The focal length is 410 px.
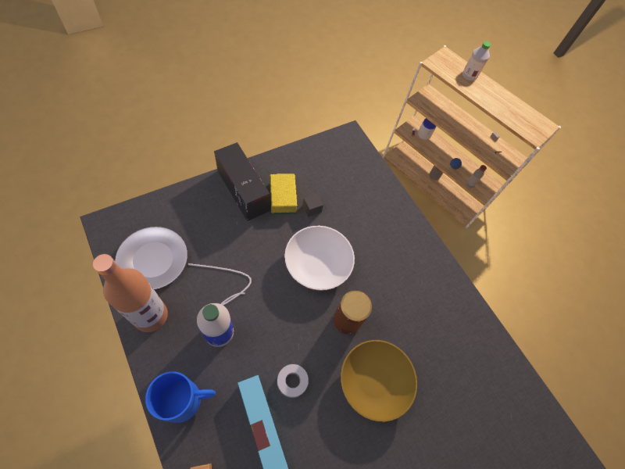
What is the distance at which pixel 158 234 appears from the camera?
3.301 feet

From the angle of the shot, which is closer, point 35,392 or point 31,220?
point 35,392

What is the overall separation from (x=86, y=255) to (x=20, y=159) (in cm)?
70.6

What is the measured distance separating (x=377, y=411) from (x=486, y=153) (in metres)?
1.428

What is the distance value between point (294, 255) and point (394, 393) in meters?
0.386

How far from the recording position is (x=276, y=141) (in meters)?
2.376

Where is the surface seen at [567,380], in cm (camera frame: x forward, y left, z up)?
(189.8, -118.1, -67.5)

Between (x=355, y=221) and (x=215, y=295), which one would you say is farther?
(x=355, y=221)

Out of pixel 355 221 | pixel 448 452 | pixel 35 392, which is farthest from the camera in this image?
pixel 35 392

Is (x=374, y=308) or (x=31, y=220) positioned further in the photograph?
(x=31, y=220)

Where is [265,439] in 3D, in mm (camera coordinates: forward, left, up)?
(799, 92, -400)

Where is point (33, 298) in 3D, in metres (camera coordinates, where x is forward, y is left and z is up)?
(1.835, 1.247, -0.285)

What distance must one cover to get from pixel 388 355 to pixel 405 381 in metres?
0.064

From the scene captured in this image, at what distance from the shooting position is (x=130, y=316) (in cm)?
79.6

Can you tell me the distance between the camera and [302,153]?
3.863 ft

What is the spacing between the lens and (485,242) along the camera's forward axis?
219.7 centimetres

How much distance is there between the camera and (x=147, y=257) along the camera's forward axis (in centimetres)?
98.4

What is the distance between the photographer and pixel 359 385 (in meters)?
0.896

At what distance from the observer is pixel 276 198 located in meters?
1.052

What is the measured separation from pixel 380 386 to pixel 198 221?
1.940 ft

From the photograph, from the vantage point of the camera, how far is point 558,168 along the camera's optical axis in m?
2.488

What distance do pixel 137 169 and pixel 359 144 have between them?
1464mm

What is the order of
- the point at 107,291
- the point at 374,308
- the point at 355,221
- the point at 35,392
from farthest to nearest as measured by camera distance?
the point at 35,392
the point at 355,221
the point at 374,308
the point at 107,291
